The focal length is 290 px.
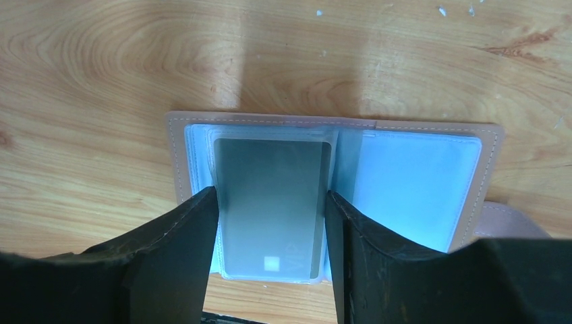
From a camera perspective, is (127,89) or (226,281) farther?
(226,281)

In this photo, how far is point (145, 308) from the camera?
6.8 cm

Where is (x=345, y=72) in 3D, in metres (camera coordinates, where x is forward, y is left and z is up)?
(0.127, -0.027, 0.039)

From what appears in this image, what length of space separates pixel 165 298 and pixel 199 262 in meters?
0.031

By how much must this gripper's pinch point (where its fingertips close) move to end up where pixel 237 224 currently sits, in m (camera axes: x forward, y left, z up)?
(0.001, 0.018, -0.015)

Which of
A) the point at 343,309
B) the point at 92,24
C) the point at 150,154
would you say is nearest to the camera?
the point at 343,309

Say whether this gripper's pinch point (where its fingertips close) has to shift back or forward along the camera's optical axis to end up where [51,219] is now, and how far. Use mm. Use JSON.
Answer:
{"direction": "forward", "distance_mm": 33}

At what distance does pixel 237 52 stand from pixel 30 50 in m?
0.100

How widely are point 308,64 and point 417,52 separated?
4.6cm

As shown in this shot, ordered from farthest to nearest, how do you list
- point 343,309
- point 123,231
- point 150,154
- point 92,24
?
point 123,231
point 150,154
point 92,24
point 343,309

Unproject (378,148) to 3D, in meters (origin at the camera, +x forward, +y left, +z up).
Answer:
(0.137, -0.045, 0.006)

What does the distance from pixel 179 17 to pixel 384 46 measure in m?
0.088

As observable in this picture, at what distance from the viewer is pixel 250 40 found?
0.125m

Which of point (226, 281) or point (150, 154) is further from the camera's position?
point (226, 281)

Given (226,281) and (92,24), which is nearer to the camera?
(92,24)

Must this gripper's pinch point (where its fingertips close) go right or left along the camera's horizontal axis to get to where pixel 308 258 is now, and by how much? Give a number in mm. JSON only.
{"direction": "right", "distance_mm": 20}

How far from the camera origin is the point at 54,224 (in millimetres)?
184

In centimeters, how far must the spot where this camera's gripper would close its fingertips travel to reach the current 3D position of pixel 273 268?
4.5

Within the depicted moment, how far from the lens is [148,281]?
0.069m

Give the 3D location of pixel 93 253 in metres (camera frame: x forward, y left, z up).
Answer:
(0.072, 0.048, -0.023)

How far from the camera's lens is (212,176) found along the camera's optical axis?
0.143 m

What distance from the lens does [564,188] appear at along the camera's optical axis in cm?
14.1

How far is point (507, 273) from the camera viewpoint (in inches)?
1.25

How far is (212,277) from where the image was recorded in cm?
19.2

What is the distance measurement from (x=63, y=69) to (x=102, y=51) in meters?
0.024

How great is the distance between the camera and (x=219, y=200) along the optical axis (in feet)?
0.476

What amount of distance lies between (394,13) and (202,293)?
0.445ft
